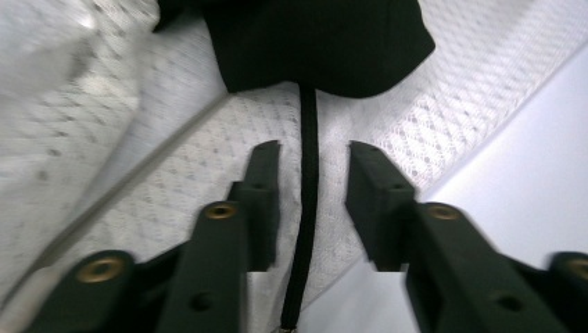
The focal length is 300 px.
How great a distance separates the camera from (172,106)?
0.404 feet

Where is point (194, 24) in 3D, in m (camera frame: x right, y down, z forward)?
(-0.044, -0.063, 0.132)

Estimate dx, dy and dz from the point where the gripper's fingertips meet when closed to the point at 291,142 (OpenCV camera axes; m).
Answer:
(-0.011, -0.012, 0.008)

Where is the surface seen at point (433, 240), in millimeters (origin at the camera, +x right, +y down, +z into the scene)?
(28, 15, 61)

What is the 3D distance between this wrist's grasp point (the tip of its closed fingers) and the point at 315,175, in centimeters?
0.5

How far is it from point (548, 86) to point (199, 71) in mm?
160

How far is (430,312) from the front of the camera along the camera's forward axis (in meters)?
0.06

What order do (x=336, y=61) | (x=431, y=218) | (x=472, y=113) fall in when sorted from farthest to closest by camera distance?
(x=472, y=113), (x=336, y=61), (x=431, y=218)

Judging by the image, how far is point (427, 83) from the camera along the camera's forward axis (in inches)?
5.32

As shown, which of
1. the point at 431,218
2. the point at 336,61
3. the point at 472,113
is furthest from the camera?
the point at 472,113

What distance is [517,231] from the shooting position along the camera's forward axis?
0.394ft

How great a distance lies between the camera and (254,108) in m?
0.13

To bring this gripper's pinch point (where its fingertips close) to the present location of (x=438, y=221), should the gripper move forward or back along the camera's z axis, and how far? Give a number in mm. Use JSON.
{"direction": "back", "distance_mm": 45}

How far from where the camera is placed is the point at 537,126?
0.438ft

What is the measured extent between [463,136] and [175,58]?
128mm

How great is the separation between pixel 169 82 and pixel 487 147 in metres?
0.14

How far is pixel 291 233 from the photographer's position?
0.371 feet

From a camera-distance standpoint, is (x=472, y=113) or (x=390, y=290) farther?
(x=472, y=113)

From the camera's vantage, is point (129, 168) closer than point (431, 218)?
No

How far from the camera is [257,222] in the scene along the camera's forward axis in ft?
0.23

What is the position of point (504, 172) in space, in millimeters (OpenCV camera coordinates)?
(89, 3, 126)

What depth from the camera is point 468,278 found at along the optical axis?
0.169 ft

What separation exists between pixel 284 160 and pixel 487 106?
0.10 meters

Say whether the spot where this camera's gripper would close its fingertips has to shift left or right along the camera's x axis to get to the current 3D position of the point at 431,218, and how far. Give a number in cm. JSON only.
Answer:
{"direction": "right", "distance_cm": 2.1}

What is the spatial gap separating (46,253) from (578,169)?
212mm

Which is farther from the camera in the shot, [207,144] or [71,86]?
[207,144]

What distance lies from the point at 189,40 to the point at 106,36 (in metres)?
0.05
